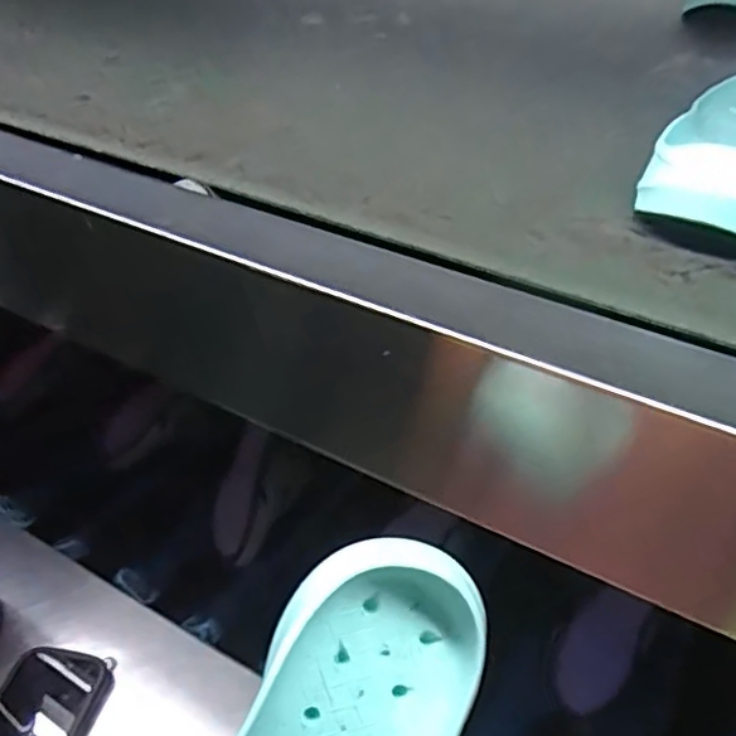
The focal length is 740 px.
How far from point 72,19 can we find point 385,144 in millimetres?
372

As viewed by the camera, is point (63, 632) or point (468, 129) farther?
point (63, 632)

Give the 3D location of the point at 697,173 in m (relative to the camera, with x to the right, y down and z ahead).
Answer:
(0.137, -0.078, 0.310)

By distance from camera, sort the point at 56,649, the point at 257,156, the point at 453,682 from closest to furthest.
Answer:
1. the point at 453,682
2. the point at 257,156
3. the point at 56,649

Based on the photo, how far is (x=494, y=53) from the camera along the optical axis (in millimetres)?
546

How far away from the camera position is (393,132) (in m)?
0.424

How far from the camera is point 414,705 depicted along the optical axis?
259 millimetres

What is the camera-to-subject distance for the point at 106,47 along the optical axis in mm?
581

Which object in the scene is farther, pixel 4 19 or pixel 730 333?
pixel 4 19

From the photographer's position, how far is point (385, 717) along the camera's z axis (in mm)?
257

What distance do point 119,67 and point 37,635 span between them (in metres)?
0.475

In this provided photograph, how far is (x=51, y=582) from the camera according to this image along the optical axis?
2.288 feet

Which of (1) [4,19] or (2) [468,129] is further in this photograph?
(1) [4,19]

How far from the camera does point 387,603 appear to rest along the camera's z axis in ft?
0.873

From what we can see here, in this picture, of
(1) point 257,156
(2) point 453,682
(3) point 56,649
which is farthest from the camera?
(3) point 56,649

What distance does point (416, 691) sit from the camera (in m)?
0.260

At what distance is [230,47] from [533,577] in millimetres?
528

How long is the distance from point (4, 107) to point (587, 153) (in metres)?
0.356

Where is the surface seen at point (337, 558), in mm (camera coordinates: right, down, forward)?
(-11, 73, 269)

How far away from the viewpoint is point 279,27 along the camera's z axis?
0.606 meters

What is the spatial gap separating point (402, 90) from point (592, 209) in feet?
0.590

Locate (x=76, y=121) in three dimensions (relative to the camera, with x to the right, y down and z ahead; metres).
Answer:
(-0.173, -0.143, 0.465)

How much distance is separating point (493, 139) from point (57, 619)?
0.555 m
